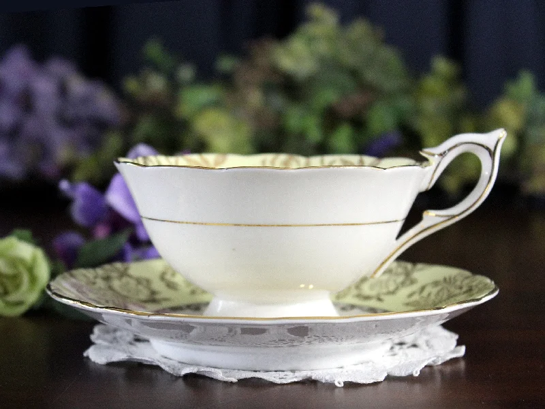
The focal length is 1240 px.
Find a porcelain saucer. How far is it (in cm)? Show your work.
Location: (272, 337)
Edge pixels: (47, 290), (496, 293)
Apparent size = √((496 − 47)² + (293 − 290)²) = 449 px
Physical size ≈ 13.7 cm
Depth = focal length × physical size ÷ apparent size = 1240 × 13.7 ÷ 449 = 37.8 cm
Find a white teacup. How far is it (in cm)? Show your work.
Location: (293, 219)
Edge pixels: (151, 236), (486, 195)
Apparent size = √((486 − 151)² + (236 − 195)²) = 337 px
Physical size ≈ 10.7 cm
Depth = focal length × physical size ÷ apparent size = 1240 × 10.7 ÷ 337 = 39.4 cm
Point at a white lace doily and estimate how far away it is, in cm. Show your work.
Location: (362, 373)
Edge pixels: (84, 354), (462, 354)
Apparent size = 462 − 84 = 378 px
Physical size ≈ 11.8 cm
Depth = focal length × physical size ÷ apparent size = 1240 × 11.8 ÷ 378 = 38.7 cm
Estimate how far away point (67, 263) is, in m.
0.52
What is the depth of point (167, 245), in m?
0.41
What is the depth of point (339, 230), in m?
0.39
